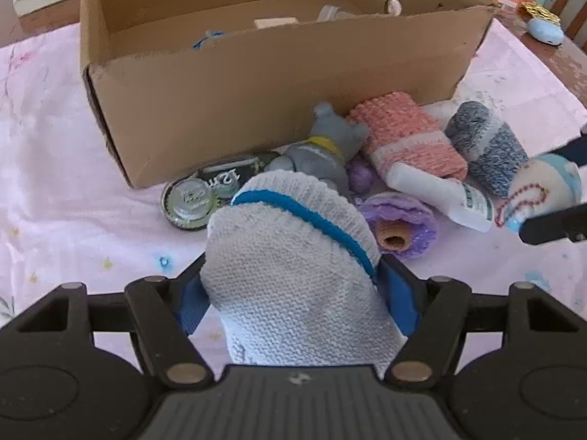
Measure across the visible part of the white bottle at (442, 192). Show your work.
Physical size ≈ 2.0 cm
Edges: (435, 207), (450, 178)
Size in pixels = √((450 - 435)² + (207 - 178)²) = 33 px
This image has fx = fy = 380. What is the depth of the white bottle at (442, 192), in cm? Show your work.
Distance = focal length · physical size / size in pixels = 380 · 2.0 / 33 = 23.0 cm
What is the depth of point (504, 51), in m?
0.401
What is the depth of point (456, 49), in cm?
26.9
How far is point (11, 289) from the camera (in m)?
0.184
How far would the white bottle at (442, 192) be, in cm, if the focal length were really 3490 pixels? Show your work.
Distance = focal length · physical size / size in pixels = 3490 · 2.0 / 33 = 211.5 cm
